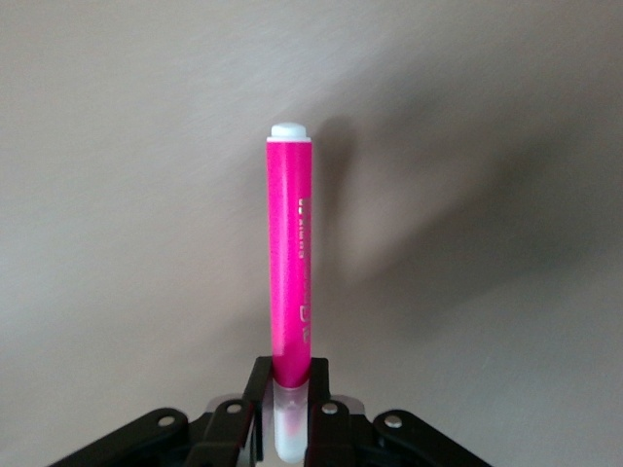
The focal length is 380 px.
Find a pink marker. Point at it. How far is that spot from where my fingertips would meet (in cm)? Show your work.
Where the fingertips would meet: at (290, 380), depth ~ 16.4 cm
Pink marker: at (288, 145), depth ~ 12.2 cm
Forward = object depth - fingertip depth = 12.2 - 16.4 = -4.2 cm
Right of the fingertips ~ 0.2 cm
Down from the fingertips ~ -9.2 cm
Distance = sqrt(forward**2 + right**2 + down**2) = sqrt((-4.2)**2 + 0.2**2 + (-9.2)**2) = 10.1 cm
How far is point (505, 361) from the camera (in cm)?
18.1
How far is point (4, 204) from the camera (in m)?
0.178
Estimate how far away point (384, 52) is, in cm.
14.1
